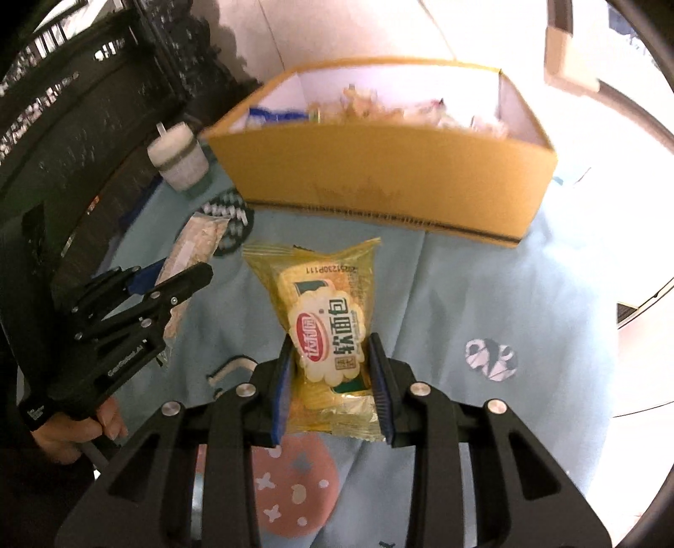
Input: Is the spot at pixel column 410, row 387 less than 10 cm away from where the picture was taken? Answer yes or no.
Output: yes
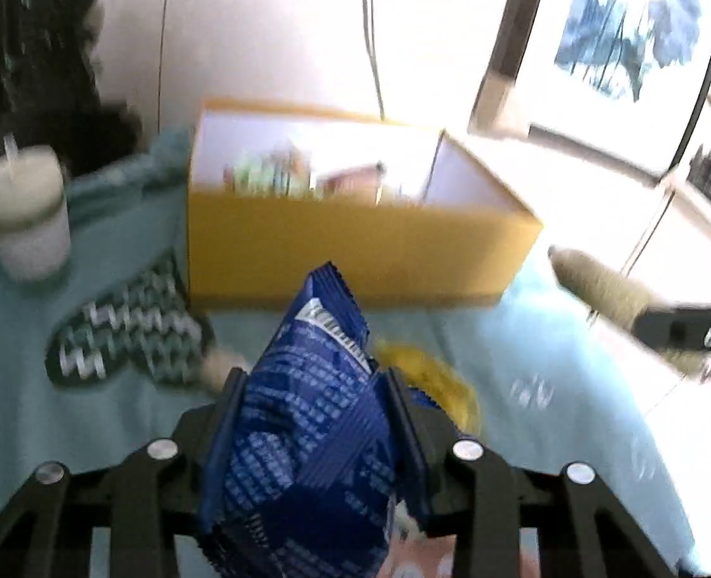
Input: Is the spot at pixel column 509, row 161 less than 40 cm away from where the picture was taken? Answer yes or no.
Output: no
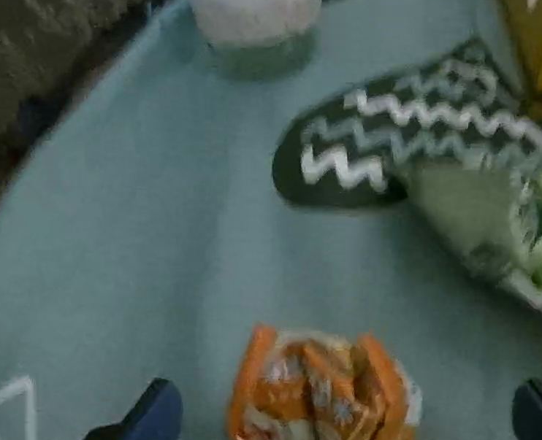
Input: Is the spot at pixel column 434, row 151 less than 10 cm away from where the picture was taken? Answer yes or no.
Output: no
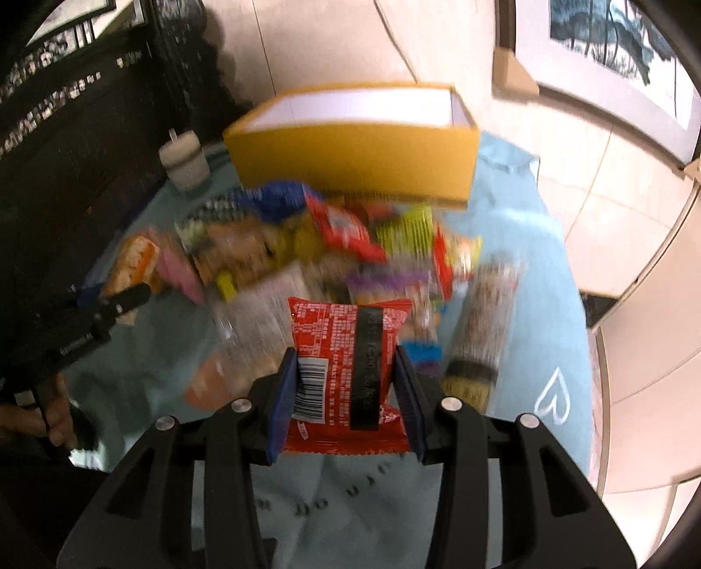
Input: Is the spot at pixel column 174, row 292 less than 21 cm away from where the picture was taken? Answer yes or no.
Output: no
